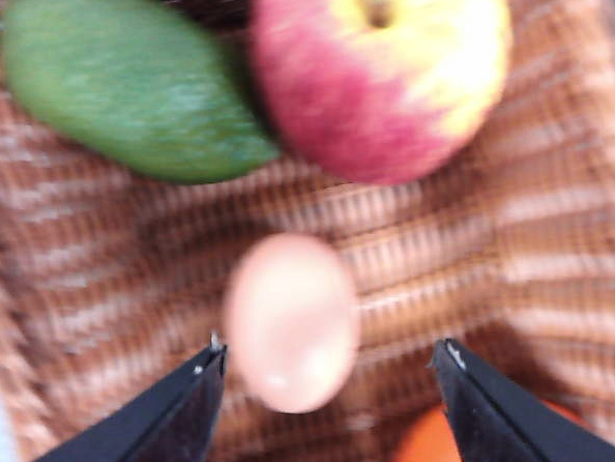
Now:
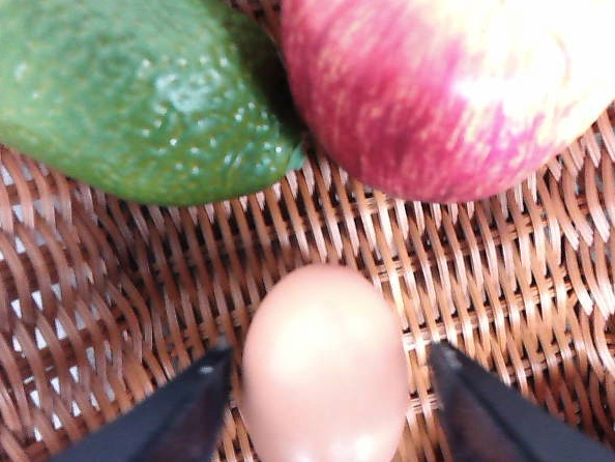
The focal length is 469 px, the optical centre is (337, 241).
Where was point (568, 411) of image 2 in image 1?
[501, 364]
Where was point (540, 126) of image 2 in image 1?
[427, 122]
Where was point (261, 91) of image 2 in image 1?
[247, 98]
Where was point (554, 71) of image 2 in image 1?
[430, 85]
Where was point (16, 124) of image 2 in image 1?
[74, 118]
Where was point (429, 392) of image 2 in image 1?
[385, 344]
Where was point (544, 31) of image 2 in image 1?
[420, 58]
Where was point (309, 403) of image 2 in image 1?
[277, 329]
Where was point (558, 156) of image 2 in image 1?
[487, 155]
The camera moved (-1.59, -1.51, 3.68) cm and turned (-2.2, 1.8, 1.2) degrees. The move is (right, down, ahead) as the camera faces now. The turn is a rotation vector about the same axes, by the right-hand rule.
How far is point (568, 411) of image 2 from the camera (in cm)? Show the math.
Same point in image 1: (501, 364)
Lens distortion: small
Corrected for the turn = (501, 364) rotated by (2.2, -1.8, -1.2) degrees = (486, 341)
Disparity in x = 486 - 568 = -82 px
Pixels from centre = 486 - 337 = 149 px
Depth = (focal length * move right - pixels from centre * move ahead) / disparity = (469 * (-1.59) - 149 * 3.68) / (-82) = (-745.71 - 548.32) / (-82) = -1294.03 / (-82) = 15.8 cm
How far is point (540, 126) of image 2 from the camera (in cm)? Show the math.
Same point in image 1: (427, 122)
Lens distortion: small
Corrected for the turn = (427, 122) rotated by (2.2, -1.8, -1.2) degrees = (410, 102)
Disparity in x = 410 - 540 = -130 px
Pixels from centre = 410 - 337 = 73 px
Depth = (focal length * move right - pixels from centre * move ahead) / disparity = (469 * (-1.59) - 73 * 3.68) / (-130) = (-745.71 - 268.64) / (-130) = -1014.35 / (-130) = 7.8 cm
